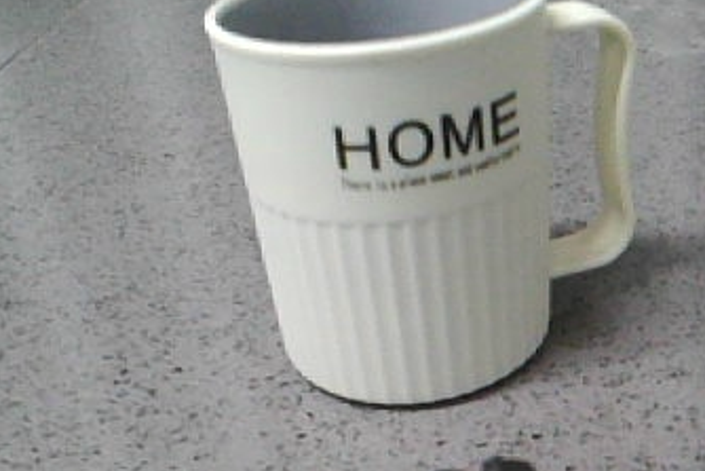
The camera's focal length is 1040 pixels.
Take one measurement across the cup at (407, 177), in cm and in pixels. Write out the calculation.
Physical size ≈ 10.6 cm
Endpoints: (254, 215), (625, 124)
Size in pixels = sqrt((625 - 254)^2 + (215 - 124)^2) = 382 px
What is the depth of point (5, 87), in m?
0.526
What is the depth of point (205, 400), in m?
0.280
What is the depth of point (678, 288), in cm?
31.3
